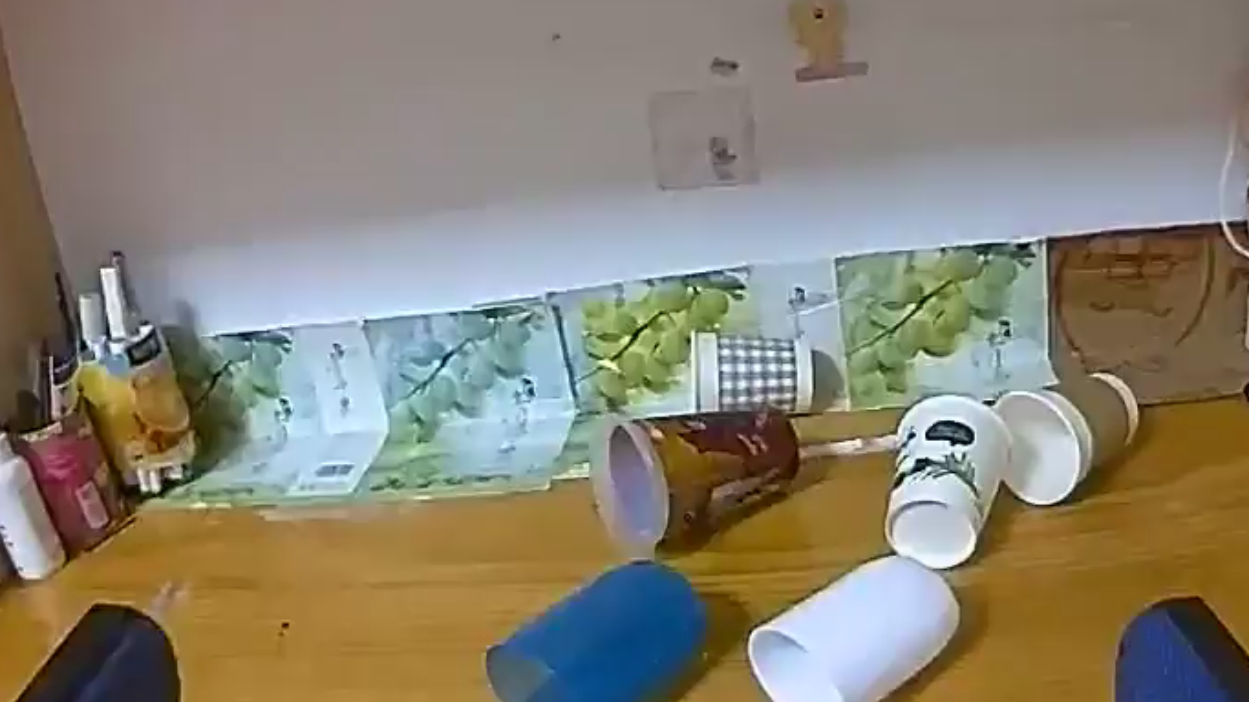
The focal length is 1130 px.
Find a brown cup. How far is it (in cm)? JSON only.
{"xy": [668, 481], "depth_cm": 65.9}
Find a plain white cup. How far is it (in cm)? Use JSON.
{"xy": [882, 622], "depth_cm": 51.4}
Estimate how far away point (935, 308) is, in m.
0.815
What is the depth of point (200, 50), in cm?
80.3
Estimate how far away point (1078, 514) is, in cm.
63.9
